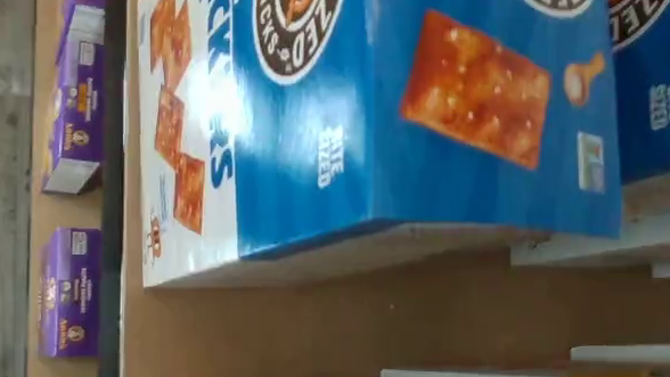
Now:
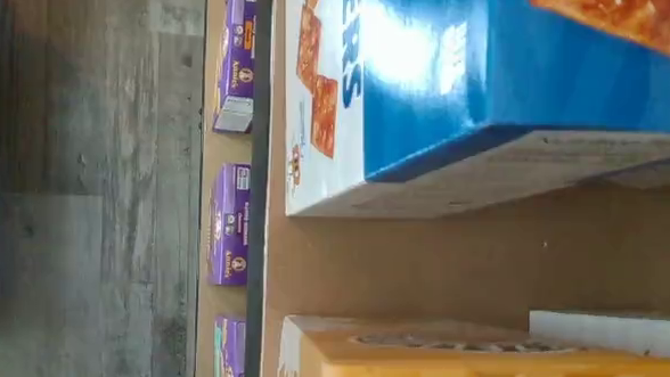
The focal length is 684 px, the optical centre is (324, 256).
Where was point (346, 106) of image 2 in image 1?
[216, 186]
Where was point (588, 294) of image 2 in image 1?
[431, 350]
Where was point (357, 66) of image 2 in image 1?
[227, 150]
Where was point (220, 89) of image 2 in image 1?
[52, 150]
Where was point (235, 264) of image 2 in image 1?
[71, 334]
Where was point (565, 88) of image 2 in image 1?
[432, 187]
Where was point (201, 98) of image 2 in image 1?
[28, 159]
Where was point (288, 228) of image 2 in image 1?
[146, 300]
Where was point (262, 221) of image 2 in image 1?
[117, 294]
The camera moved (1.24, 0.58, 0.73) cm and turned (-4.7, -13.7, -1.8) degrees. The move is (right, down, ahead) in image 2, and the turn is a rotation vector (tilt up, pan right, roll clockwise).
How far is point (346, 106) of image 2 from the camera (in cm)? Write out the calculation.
Same point in image 1: (216, 186)
Lens distortion: small
Without the rotation = (216, 186) rotated by (4.7, 13.7, 1.8) degrees = (383, 128)
Disparity in x = 383 − 346 = 37 px
Pixels from centre = 383 − 324 = 59 px
Depth = (focal length × move right − pixels from centre × move ahead) ÷ disparity = (684 × 1.24 − 59 × 0.73) ÷ 37 = (848.16 − 43.07) ÷ 37 = 805.09 ÷ 37 = 21.8 cm
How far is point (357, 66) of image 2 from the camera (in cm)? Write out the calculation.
Same point in image 1: (227, 150)
Lens distortion: small
Without the rotation = (227, 150) rotated by (4.7, 13.7, 1.8) degrees = (396, 92)
Disparity in x = 396 − 357 = 39 px
Pixels from centre = 396 − 324 = 72 px
Depth = (focal length × move right − pixels from centre × move ahead) ÷ disparity = (684 × 1.24 − 72 × 0.73) ÷ 39 = (848.16 − 52.56) ÷ 39 = 795.6 ÷ 39 = 20.4 cm
